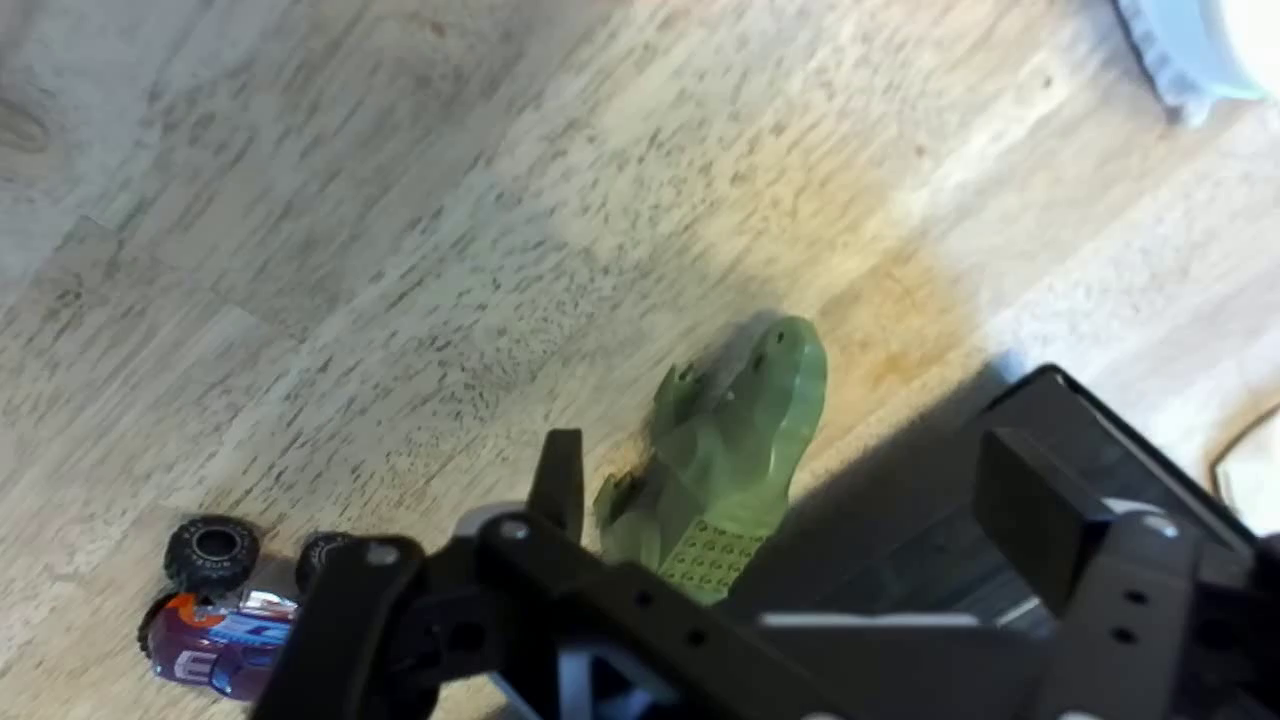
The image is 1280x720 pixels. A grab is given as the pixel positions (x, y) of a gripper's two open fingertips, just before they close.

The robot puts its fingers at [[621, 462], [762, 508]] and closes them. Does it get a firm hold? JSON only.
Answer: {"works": true}

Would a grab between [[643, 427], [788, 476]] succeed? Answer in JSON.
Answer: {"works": true}

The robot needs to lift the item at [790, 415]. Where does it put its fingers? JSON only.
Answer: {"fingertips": [[615, 476], [843, 385]]}

